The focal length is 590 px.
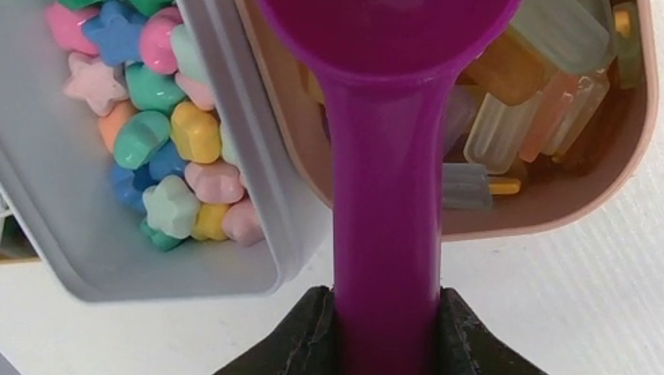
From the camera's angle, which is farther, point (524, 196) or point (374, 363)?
point (524, 196)

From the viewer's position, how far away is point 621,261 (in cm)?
19.7

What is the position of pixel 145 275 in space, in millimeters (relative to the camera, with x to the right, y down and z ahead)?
(-70, 34, 228)

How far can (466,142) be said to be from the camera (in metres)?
0.176

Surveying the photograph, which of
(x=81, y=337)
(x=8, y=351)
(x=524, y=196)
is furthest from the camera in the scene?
(x=8, y=351)

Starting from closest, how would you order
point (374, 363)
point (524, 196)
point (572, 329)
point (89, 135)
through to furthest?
1. point (374, 363)
2. point (524, 196)
3. point (572, 329)
4. point (89, 135)

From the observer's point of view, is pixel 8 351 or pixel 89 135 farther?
pixel 8 351

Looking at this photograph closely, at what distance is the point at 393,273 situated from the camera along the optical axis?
11.7 cm

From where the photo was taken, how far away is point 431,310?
118 millimetres

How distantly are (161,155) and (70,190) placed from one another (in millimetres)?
35

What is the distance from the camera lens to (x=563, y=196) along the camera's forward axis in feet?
0.523

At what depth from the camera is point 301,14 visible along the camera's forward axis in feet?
0.385

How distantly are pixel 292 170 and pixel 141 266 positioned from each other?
93mm

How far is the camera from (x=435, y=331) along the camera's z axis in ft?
0.393

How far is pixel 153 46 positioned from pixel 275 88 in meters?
0.062

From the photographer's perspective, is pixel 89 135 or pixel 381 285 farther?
pixel 89 135

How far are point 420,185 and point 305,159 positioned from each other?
68mm

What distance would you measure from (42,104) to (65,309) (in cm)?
15.3

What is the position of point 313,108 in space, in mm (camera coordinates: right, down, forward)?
(-5, -24, 186)

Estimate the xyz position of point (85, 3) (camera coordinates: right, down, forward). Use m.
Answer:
(-0.084, -0.063, 0.217)

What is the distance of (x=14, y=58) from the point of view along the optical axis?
0.723 ft

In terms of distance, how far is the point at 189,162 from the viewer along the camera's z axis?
233 millimetres

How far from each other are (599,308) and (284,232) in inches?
4.82
